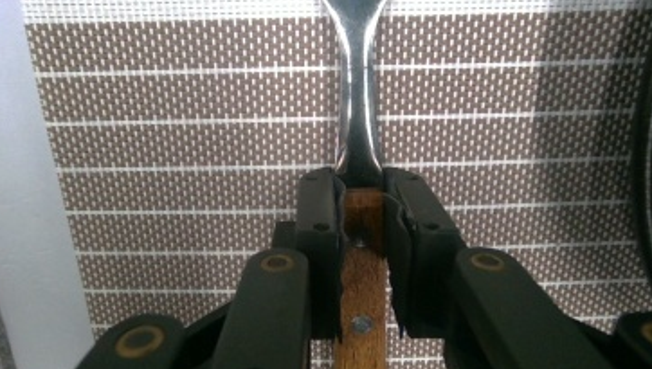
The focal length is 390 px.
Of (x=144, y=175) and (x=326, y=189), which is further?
(x=144, y=175)

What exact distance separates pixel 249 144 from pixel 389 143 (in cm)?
3.7

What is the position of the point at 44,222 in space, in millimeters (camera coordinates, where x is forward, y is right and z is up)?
(113, -82, -11)

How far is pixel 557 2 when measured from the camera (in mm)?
93

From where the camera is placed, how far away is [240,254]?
0.115 meters

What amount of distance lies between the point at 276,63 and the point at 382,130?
3.1 centimetres

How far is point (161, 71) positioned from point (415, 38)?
64 mm

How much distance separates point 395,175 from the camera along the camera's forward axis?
9.3 centimetres

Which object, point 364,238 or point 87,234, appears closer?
point 364,238

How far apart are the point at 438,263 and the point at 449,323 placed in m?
0.011

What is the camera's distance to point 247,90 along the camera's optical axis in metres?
0.100

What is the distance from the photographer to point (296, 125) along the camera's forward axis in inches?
4.04

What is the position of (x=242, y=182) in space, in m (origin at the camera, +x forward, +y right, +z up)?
(0.108, -0.023, 0.001)

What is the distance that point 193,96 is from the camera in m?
0.100

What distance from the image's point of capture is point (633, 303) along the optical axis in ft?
0.392

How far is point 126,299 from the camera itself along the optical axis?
121 millimetres

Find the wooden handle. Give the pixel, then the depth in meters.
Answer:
(362, 265), 0.086 meters
